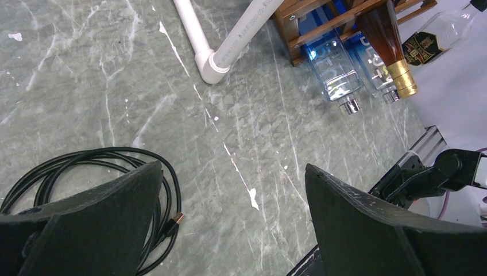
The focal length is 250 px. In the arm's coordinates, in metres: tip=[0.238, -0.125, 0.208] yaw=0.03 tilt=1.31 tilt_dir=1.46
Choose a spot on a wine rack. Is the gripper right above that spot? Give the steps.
Wine rack: pixel (286, 23)
Spot straight below the gripper: (167, 204)
Gap right in the image: about 0.087 m
Gap up in the image: about 0.204 m
Image right, in the arm's axes = (cos(yaw), sin(yaw)) = (cos(0.03), sin(0.03)) = (1.000, 0.030)
Image up, in the arm's axes = (-sin(yaw), cos(yaw)) = (-0.030, 1.000)
Move = gap right * image right + gap up * image up = 0.087 * (1.000, 0.030) + 0.204 * (-0.030, 1.000) = (0.081, 0.207) m
Target = tip + move = (0.238, -0.125) + (0.081, 0.207) = (0.319, 0.082) m
Length of the move = sqrt(0.081^2 + 0.207^2) = 0.222 m
Lined up (within 0.02 m)? 0.222 >= 0.02, so no
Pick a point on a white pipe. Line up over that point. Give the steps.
White pipe: pixel (252, 19)
Spot straight below the gripper: (167, 204)
Gap right in the image: about 0.040 m
Gap up in the image: about 0.183 m
Image right, in the arm's axes = (cos(yaw), sin(yaw)) = (cos(0.03), sin(0.03)) = (1.000, 0.030)
Image up, in the arm's axes = (-sin(yaw), cos(yaw)) = (-0.030, 1.000)
Move = gap right * image right + gap up * image up = 0.040 * (1.000, 0.030) + 0.183 * (-0.030, 1.000) = (0.035, 0.184) m
Target = tip + move = (0.238, -0.125) + (0.035, 0.184) = (0.273, 0.059) m
Length of the move = sqrt(0.035^2 + 0.184^2) = 0.187 m
Lined up before moving (within 0.02 m)? 0.187 >= 0.02, so no
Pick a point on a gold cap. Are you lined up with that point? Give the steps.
Gold cap: pixel (399, 72)
Spot straight below the gripper: (167, 204)
Gap right in the image: about 0.331 m
Gap up in the image: about 0.226 m
Image right, in the arm's axes = (cos(yaw), sin(yaw)) = (cos(0.03), sin(0.03)) = (1.000, 0.030)
Image up, in the arm's axes = (-sin(yaw), cos(yaw)) = (-0.030, 1.000)
Move = gap right * image right + gap up * image up = 0.331 * (1.000, 0.030) + 0.226 * (-0.030, 1.000) = (0.324, 0.236) m
Target = tip + move = (0.238, -0.125) + (0.324, 0.236) = (0.562, 0.111) m
Length of the move = sqrt(0.324^2 + 0.236^2) = 0.401 m
Lined up (within 0.02 m)? 0.401 >= 0.02, so no
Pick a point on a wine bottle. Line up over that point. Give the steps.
Wine bottle: pixel (378, 21)
Spot straight below the gripper: (167, 204)
Gap right in the image: about 0.278 m
Gap up in the image: about 0.301 m
Image right, in the arm's axes = (cos(yaw), sin(yaw)) = (cos(0.03), sin(0.03)) = (1.000, 0.030)
Image up, in the arm's axes = (-sin(yaw), cos(yaw)) = (-0.030, 1.000)
Move = gap right * image right + gap up * image up = 0.278 * (1.000, 0.030) + 0.301 * (-0.030, 1.000) = (0.269, 0.309) m
Target = tip + move = (0.238, -0.125) + (0.269, 0.309) = (0.507, 0.184) m
Length of the move = sqrt(0.269^2 + 0.309^2) = 0.410 m
Lined up before moving (within 0.02 m)? 0.410 >= 0.02, so no
